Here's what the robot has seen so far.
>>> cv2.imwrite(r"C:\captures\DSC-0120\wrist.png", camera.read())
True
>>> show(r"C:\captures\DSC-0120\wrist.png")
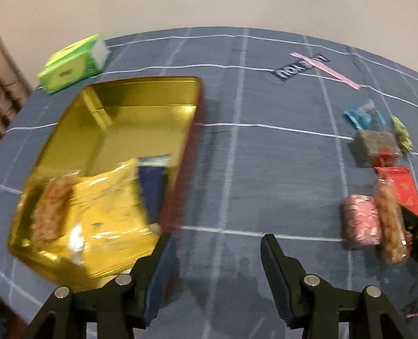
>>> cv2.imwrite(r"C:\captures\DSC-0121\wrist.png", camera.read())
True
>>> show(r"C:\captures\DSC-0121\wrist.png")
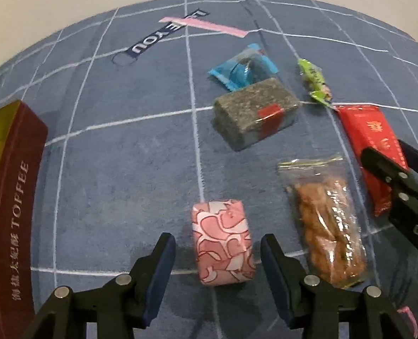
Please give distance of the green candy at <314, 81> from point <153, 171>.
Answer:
around 16 centimetres
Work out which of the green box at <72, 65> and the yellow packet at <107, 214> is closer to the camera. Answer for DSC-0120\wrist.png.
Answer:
the yellow packet
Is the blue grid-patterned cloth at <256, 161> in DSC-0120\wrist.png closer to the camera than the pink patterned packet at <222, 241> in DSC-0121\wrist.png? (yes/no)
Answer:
no
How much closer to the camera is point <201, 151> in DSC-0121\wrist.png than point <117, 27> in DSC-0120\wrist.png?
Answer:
26 centimetres
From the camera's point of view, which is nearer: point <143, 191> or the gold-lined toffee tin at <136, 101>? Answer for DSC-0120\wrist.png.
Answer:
point <143, 191>
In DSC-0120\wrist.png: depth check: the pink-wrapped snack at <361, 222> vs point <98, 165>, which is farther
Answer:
point <98, 165>
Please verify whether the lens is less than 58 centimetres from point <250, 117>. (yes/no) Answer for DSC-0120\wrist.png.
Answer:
yes
